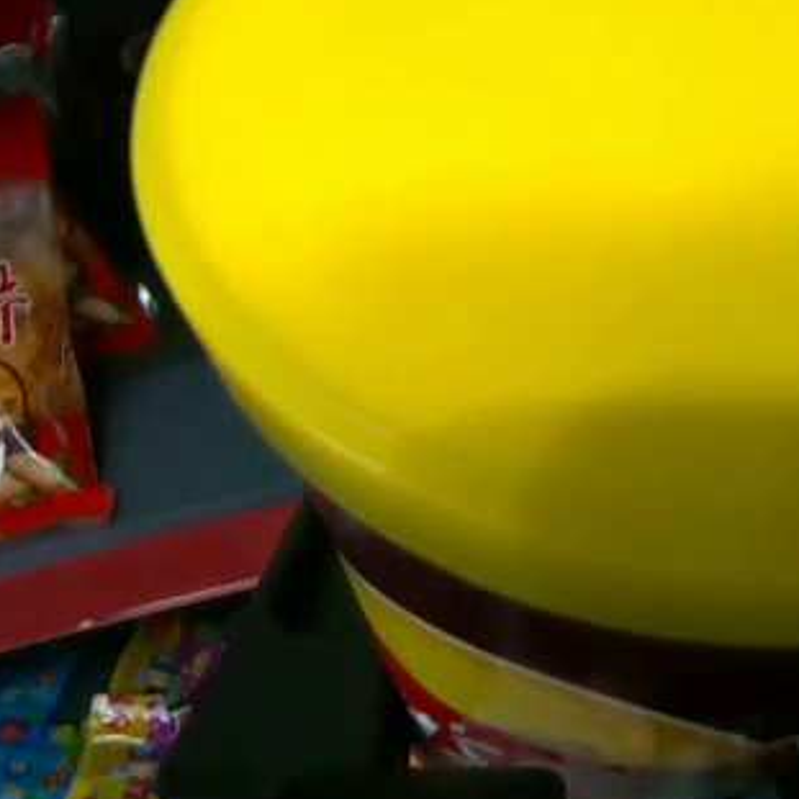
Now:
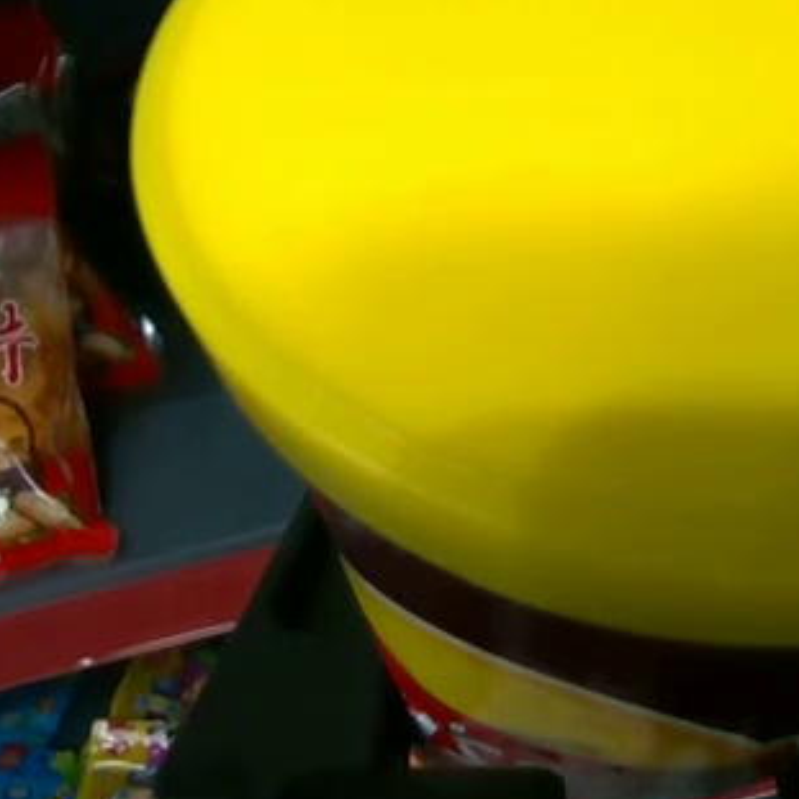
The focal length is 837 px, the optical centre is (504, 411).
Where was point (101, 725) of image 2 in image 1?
[101, 700]
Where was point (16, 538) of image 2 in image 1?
[10, 500]
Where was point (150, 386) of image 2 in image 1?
[145, 350]
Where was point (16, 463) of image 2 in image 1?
[9, 425]
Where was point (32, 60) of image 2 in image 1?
[25, 22]
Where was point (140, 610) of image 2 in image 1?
[135, 571]
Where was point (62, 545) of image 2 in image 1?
[57, 508]
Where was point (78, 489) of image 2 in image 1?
[73, 452]
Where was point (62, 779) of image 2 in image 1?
[63, 753]
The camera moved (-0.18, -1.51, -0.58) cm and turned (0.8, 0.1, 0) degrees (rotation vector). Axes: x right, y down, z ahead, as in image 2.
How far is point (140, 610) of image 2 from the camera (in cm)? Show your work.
Match in image 1: (135, 571)
Lens distortion: small
Without the rotation = (135, 571) rotated by (-0.8, -0.1, 0) degrees = (132, 583)
Parallax in y = 583 − 610 = -27 px
Pixels from centre = 583 − 411 = 172 px
Depth = (focal length × move down − pixels from centre × move ahead) ÷ parallax = (837 × (-1.51) − 172 × (-0.58)) ÷ (-27) = (-1263.87 − (-99.76)) ÷ (-27) = -1164.11 ÷ (-27) = 43.1 cm
